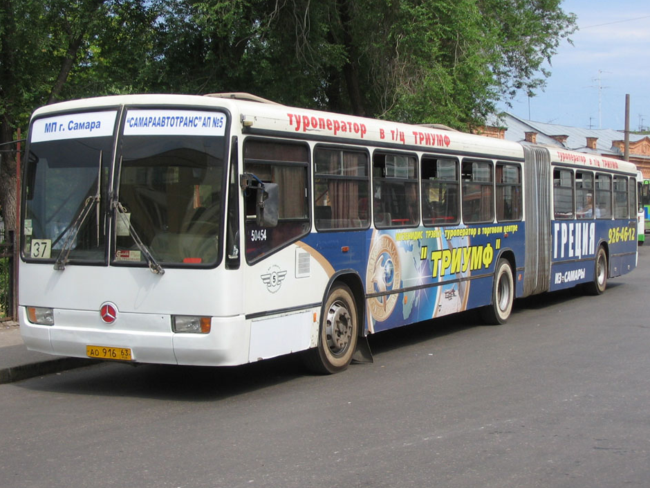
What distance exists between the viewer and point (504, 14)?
2805cm

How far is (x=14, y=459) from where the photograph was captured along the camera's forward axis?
6131 mm

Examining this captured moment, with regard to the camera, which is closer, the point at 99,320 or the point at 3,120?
the point at 99,320

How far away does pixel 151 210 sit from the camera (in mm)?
7958

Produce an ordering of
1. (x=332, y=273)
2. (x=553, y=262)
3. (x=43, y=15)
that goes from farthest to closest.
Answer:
(x=43, y=15) → (x=553, y=262) → (x=332, y=273)

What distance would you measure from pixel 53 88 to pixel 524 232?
1207cm

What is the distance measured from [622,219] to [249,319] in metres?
13.6

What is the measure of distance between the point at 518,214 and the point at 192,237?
7970 mm

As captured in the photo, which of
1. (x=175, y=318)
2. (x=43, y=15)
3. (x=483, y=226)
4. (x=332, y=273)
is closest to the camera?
(x=175, y=318)

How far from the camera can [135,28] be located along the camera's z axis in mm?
20529

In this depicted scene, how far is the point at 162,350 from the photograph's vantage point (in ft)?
25.6

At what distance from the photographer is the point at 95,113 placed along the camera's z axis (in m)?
8.31

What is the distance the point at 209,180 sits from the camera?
783 cm

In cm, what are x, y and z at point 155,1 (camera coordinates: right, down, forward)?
(-400, -573, 2015)

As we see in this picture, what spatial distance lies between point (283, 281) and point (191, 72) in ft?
41.6

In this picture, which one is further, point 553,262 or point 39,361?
point 553,262

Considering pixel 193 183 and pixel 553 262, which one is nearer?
pixel 193 183

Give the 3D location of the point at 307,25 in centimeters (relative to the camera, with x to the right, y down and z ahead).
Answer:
(-41, -507, 1980)

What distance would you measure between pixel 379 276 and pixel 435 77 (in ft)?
33.7

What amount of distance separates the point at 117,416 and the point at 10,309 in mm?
5852

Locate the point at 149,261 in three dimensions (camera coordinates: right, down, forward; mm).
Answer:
(-1627, 160, 7867)

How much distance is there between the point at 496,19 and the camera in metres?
27.5

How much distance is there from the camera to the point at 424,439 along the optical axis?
6507mm
